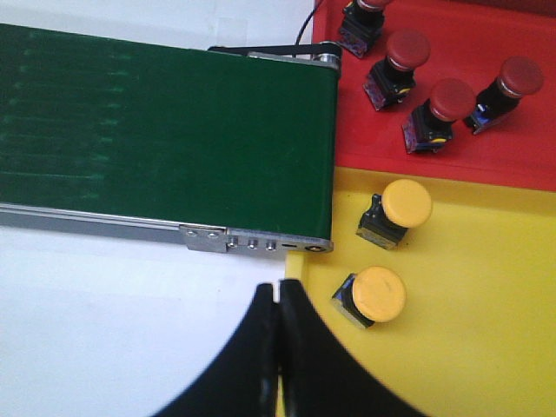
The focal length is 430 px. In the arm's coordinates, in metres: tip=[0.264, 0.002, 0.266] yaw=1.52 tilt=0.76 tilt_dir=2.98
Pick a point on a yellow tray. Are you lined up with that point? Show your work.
Yellow tray: pixel (467, 347)
Going straight down, the gripper lands at: (256, 357)
Offset right in the picture: about 0.176 m
Offset up in the picture: about 0.006 m
Picture right, in the arm's axes = (cos(yaw), sin(yaw)) = (cos(1.52), sin(1.52)) = (0.051, 0.999)
Picture up, in the arm's axes = (-sin(yaw), cos(yaw)) = (-0.999, 0.051)
Move = offset right * picture right + offset up * picture up = 0.176 * (0.051, 0.999) + 0.006 * (-0.999, 0.051) = (0.003, 0.176) m
New position = tip + move = (0.264, 0.002) + (0.003, 0.176) = (0.267, 0.178) m
Length of the move = sqrt(0.003^2 + 0.176^2) = 0.176 m
Lined up (within 0.02 m)? 0.176 >= 0.02, so no
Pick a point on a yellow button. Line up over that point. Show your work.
Yellow button: pixel (406, 200)
Going straight down, the gripper lands at: (256, 357)
Offset right in the picture: about 0.109 m
Offset up in the picture: about 0.105 m
Picture right, in the arm's axes = (cos(yaw), sin(yaw)) = (cos(1.52), sin(1.52)) = (0.051, 0.999)
Picture up, in the arm's axes = (-sin(yaw), cos(yaw)) = (-0.999, 0.051)
Move = offset right * picture right + offset up * picture up = 0.109 * (0.051, 0.999) + 0.105 * (-0.999, 0.051) = (-0.099, 0.114) m
New position = tip + move = (0.264, 0.002) + (-0.099, 0.114) = (0.165, 0.116) m
Length of the move = sqrt((-0.099)^2 + 0.114^2) = 0.151 m
Already lined up (within 0.02 m)? 0.151 >= 0.02, so no
